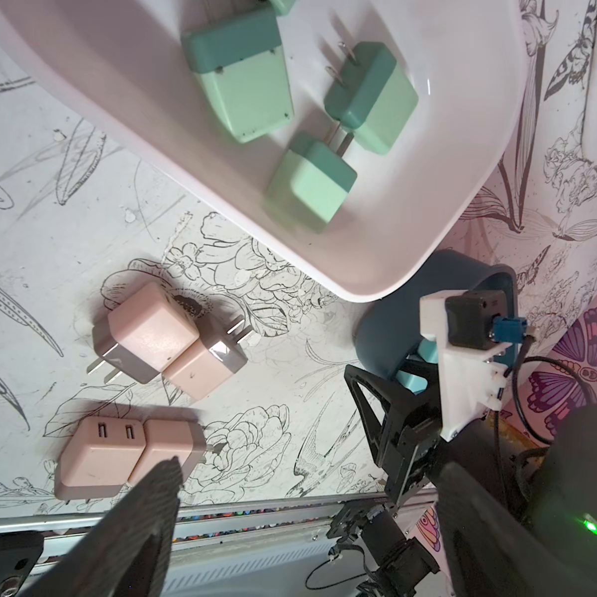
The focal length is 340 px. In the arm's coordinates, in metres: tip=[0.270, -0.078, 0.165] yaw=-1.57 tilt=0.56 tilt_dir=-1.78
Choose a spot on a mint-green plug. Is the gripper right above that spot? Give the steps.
Mint-green plug: at (235, 50)
Where the gripper would land: (178, 255)
Error right in the picture: about 0.038 m
Error up in the picture: about 0.098 m
Picture right, in the arm's axes = (cos(yaw), sin(yaw)) = (cos(-1.57), sin(-1.57)) = (0.001, -1.000)
Picture up, in the arm's axes = (-sin(yaw), cos(yaw)) = (1.000, 0.001)
Move = error right * picture right + error up * picture up = 0.038 * (0.001, -1.000) + 0.098 * (1.000, 0.001) = (0.098, -0.038) m
New position = tip + move = (0.270, -0.078) + (0.098, -0.038) = (0.368, -0.116) m
Distance to move = sqrt(0.098^2 + (-0.038)^2) = 0.105 m
Lined up (within 0.02 m)? 0.105 >= 0.02, so no
